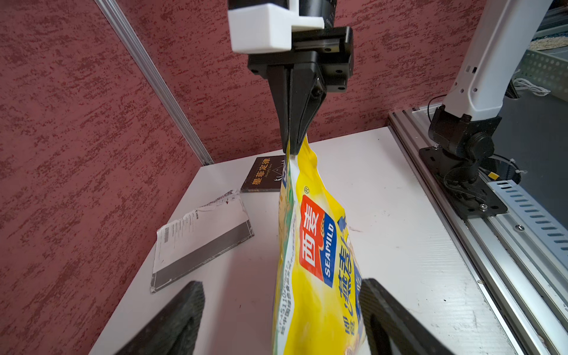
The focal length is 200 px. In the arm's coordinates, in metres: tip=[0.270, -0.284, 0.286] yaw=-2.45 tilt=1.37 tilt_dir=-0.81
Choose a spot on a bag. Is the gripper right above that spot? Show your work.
Bag: pixel (318, 317)
Where the gripper would land: (319, 344)
Gap right in the picture: about 0.002 m
Gap up in the picture: about 0.015 m
Picture right, in the arm's axes = (cos(yaw), sin(yaw)) = (cos(-2.45), sin(-2.45)) = (-0.770, -0.638)
Picture up, in the arm's axes = (-sin(yaw), cos(yaw)) = (0.638, -0.770)
Move = gap right * picture right + gap up * picture up = 0.002 * (-0.770, -0.638) + 0.015 * (0.638, -0.770) = (0.008, -0.013) m
Goal = tip + move = (0.270, -0.284) + (0.008, -0.013) = (0.278, -0.297) m
Distance to move = sqrt(0.008^2 + (-0.013)^2) = 0.015 m
Lined up (within 0.02 m)? 0.015 < 0.02, so yes
